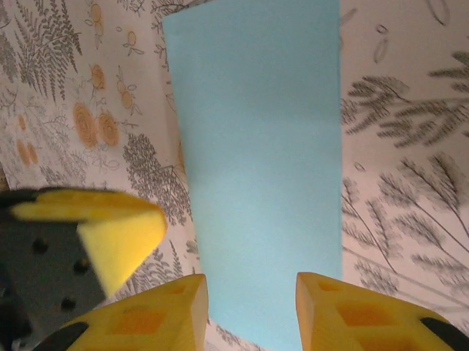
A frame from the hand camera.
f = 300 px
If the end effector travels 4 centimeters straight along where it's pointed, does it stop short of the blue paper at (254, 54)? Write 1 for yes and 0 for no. 1
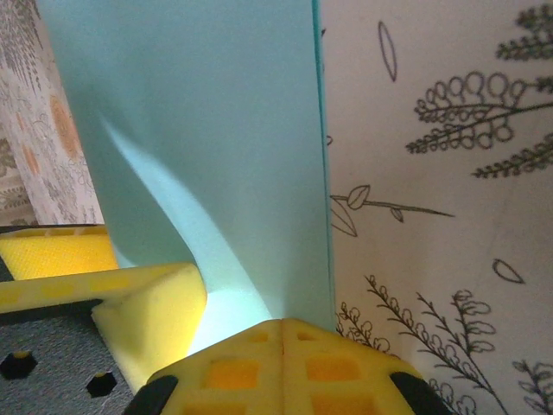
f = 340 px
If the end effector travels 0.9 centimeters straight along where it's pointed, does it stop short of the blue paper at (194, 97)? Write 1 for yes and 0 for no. 1
